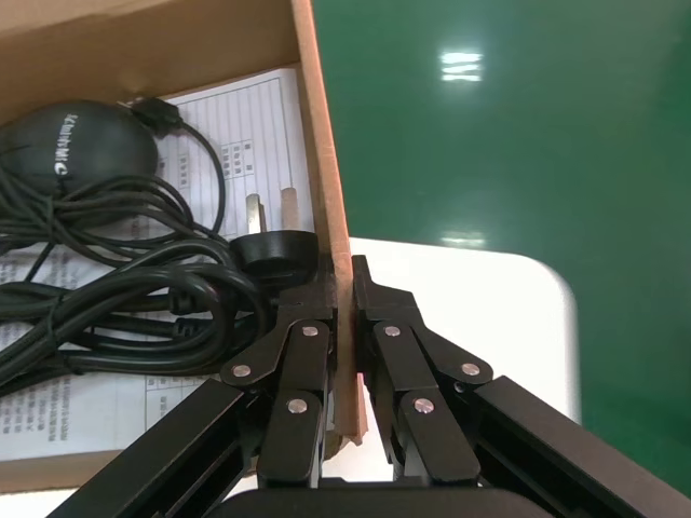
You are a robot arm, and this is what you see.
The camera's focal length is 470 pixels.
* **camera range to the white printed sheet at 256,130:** 24.2 centimeters
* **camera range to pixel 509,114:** 118.0 centimeters
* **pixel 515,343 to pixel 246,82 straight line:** 28.0 centimeters
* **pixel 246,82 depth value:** 25.3 centimeters
